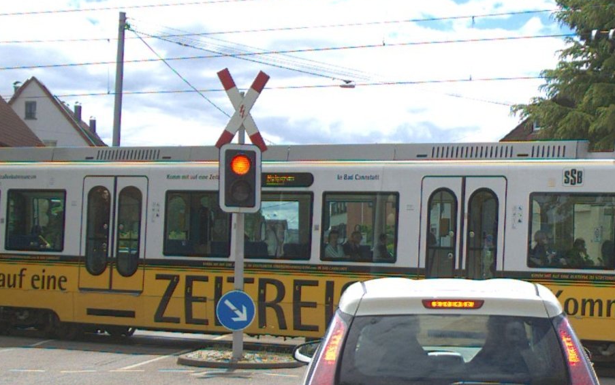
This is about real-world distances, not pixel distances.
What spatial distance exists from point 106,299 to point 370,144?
6.07m

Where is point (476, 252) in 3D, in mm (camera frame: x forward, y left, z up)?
(18179, -2808, -949)

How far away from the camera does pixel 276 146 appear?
20791 millimetres

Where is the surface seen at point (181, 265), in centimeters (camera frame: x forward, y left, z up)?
(2104, 233, -131)

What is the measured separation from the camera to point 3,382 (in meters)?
14.9

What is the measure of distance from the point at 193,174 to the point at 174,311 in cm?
246

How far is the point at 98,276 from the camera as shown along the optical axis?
867 inches

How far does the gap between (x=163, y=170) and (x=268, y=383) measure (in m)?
7.67

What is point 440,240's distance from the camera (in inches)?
820

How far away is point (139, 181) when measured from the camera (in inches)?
855

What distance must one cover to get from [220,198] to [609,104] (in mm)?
10377

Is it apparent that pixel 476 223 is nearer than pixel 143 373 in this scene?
No

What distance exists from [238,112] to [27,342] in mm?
7693

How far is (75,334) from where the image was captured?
2429 centimetres

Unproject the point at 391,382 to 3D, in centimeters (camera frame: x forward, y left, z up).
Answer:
(490, -37, -81)

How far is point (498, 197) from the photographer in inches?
713

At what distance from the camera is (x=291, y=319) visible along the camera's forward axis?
1984 cm

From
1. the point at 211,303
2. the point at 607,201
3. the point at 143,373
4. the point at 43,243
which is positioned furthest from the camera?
the point at 43,243

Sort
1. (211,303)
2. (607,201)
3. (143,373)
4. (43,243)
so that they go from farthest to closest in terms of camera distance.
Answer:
(43,243)
(211,303)
(607,201)
(143,373)

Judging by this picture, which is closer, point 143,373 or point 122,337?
point 143,373

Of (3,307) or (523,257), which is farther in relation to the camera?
(3,307)

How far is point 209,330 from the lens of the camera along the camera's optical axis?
68.0ft

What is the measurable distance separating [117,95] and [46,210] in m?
19.1
